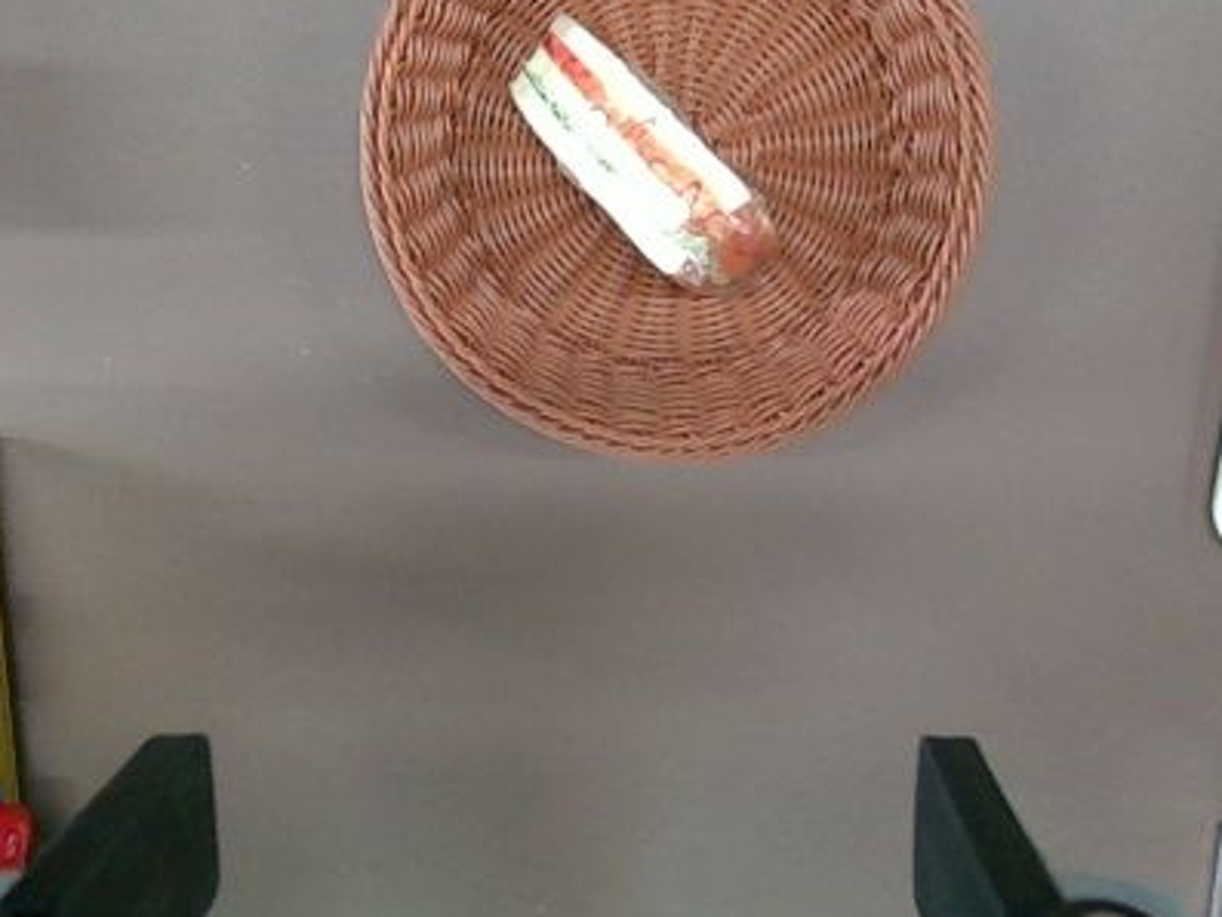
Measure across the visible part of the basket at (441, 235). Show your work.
True span ≈ 29.1 cm
Edges: (361, 141), (992, 141)
Span in pixels = 992 - 361 = 631 px
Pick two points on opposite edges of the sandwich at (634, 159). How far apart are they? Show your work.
True span ≈ 5.0 cm
Edges: (593, 199), (677, 118)
Span in pixels = √((677 - 593)² + (199 - 118)²) = 117 px
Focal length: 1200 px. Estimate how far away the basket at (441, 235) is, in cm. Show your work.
Distance from the camera = focal length × true span / span in pixels = 1200 × 29.1 / 631 = 55.3 cm
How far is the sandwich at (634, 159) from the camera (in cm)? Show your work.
Distance from the camera = focal length × true span / span in pixels = 1200 × 5.0 / 117 = 51.3 cm
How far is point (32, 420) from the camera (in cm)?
63.8
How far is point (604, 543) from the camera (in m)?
0.657
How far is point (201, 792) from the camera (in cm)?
14.6
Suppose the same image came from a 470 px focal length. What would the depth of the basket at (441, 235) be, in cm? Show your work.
Distance from the camera = focal length × true span / span in pixels = 470 × 29.1 / 631 = 21.7 cm
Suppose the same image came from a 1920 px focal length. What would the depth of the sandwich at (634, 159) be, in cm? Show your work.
Distance from the camera = focal length × true span / span in pixels = 1920 × 5.0 / 117 = 82.1 cm
